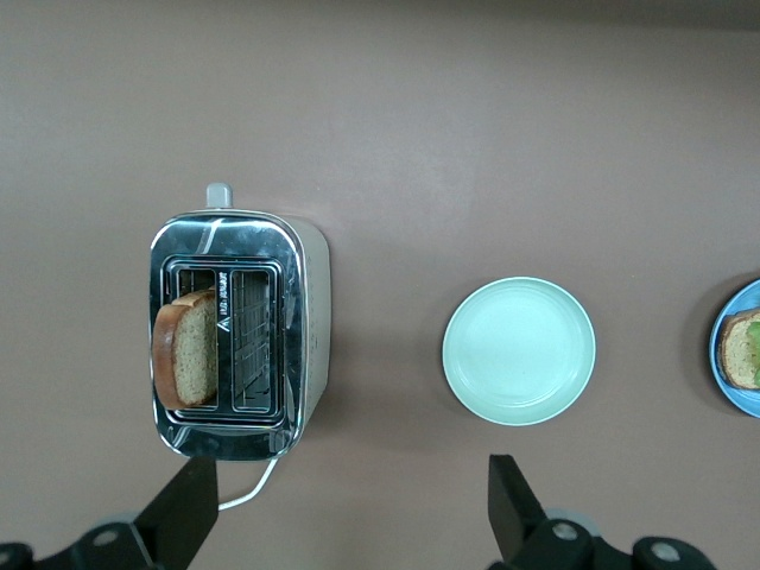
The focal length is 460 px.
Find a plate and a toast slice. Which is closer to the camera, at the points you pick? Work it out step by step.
Plate: at (518, 339), depth ≈ 61.1 cm
Toast slice: at (183, 349), depth ≈ 41.3 cm
Comparison: 41.3 < 61.1
Closer to the camera: toast slice
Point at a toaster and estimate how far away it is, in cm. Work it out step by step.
Pixel: (265, 261)
Edges: (240, 210), (240, 460)
Size in the image = 460 − 210 = 250 px
Real size ≈ 24.6 cm
Distance from the camera = focal length × real size ÷ size in the image = 460 × 24.6 ÷ 250 = 45.3 cm
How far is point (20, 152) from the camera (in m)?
0.61
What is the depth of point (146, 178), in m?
0.61
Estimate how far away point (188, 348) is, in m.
0.42
